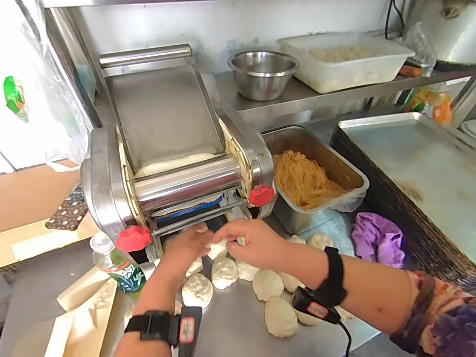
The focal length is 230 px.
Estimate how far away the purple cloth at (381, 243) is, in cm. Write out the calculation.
Edge pixels: (378, 214), (378, 263)
Real size ≈ 14.0 cm
Size in the image = 263 − 214 = 49 px
Depth = focal length × real size / size in the image = 230 × 14.0 / 49 = 65.7 cm
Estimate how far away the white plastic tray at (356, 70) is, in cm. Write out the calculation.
Edge pixels: (299, 66), (414, 54)
Real size ≈ 39.2 cm
Size in the image = √((414 − 299)² + (66 − 54)²) = 116 px
Depth = focal length × real size / size in the image = 230 × 39.2 / 116 = 77.7 cm
